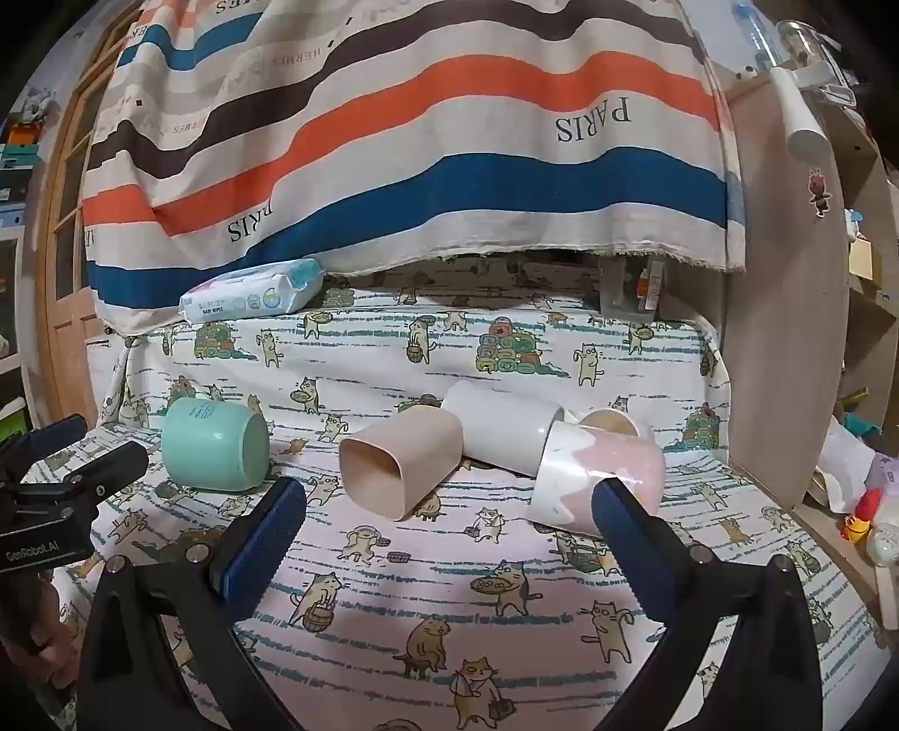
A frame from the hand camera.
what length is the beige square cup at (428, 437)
Approximately 4.8 inches.

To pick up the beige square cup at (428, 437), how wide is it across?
roughly 3.0 inches

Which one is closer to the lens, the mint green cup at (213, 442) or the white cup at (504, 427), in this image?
The mint green cup is in front.

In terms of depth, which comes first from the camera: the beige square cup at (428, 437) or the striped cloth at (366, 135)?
Looks like the beige square cup.

